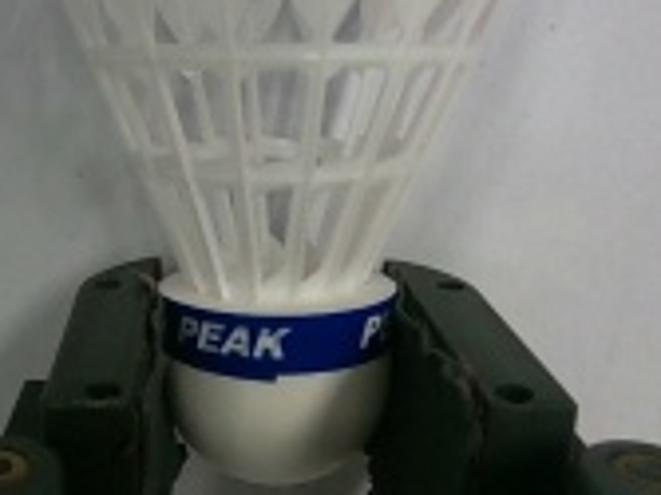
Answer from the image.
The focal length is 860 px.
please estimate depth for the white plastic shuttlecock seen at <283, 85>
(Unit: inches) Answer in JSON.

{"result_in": 3.0}

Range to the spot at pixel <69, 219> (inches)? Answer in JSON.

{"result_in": 4.1}

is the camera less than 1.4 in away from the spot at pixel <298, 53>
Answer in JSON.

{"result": false}

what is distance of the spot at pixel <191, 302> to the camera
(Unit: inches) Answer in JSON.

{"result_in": 3.3}

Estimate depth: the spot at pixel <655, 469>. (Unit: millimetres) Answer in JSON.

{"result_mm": 72}

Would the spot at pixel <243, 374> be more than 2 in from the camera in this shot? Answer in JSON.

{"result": true}

